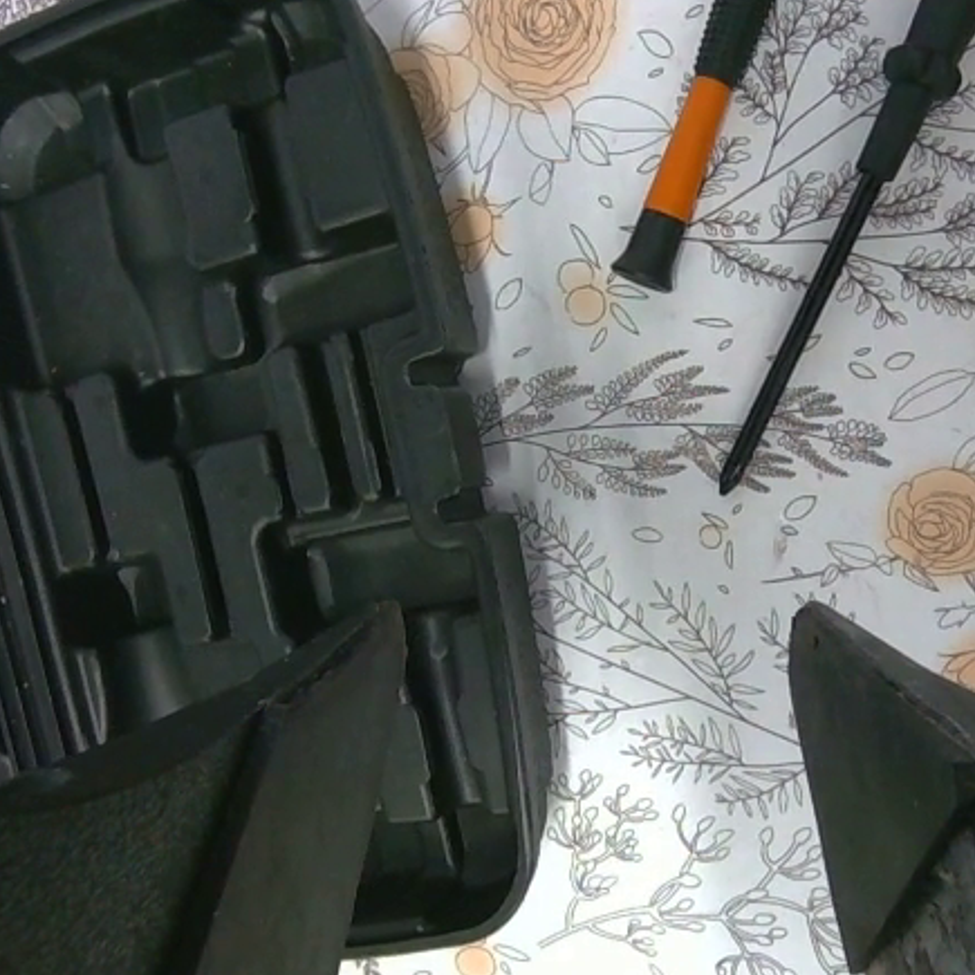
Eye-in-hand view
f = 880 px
* **distance from camera to the black-and-orange rubber-handled screwdriver near (662, 247):** 8.2 inches
* **the black-and-orange rubber-handled screwdriver near (662, 247) left-right relation to gripper:** Right
